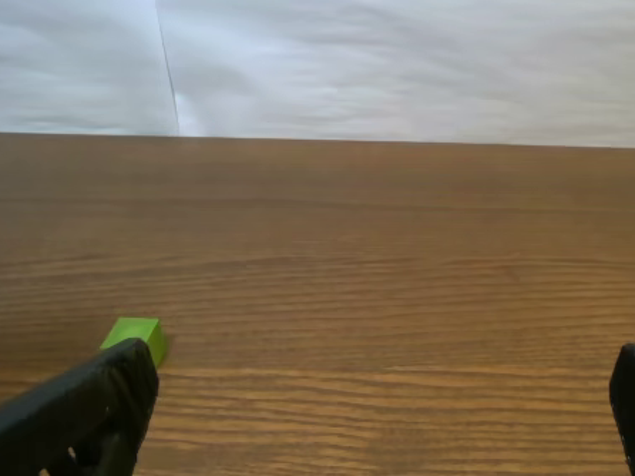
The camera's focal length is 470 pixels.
From the wrist camera view, is the green cube at (131, 327) on the gripper's left side? Write 1 for yes and 0 for no.
1
How much distance separates the camera from the green cube at (131, 327) in inches? Roughly is fine.
12
